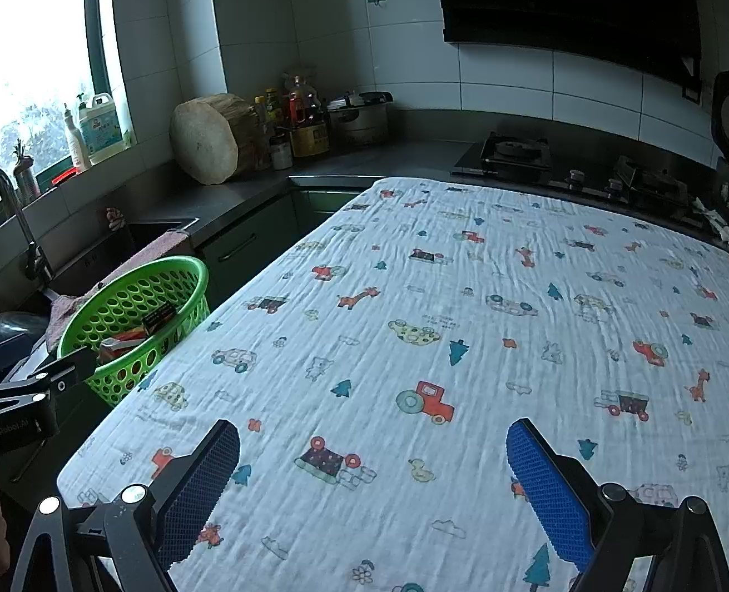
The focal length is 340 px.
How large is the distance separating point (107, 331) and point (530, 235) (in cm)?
70.2

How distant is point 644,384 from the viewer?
0.730 feet

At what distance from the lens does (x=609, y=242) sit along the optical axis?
0.429 metres

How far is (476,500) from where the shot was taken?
0.181m

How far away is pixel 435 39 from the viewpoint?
943mm

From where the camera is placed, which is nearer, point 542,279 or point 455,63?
point 542,279

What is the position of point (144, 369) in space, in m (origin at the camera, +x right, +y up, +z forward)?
(-0.266, -0.082, 0.344)

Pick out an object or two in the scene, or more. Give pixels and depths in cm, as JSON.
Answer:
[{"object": "stove", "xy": [539, 158], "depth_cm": 80.4}]

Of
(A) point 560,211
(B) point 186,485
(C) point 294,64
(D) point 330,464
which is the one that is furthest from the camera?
(C) point 294,64

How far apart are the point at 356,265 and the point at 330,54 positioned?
1.167 m

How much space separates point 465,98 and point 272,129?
26.45 inches

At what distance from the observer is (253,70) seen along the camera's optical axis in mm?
982

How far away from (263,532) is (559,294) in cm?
36.2

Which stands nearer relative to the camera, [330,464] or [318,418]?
[330,464]

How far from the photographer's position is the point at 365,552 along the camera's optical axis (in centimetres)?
16.2

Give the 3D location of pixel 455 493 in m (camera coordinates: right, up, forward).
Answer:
(0.059, -0.126, 0.188)

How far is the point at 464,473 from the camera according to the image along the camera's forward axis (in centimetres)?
19.8

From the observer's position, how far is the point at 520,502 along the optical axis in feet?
0.569
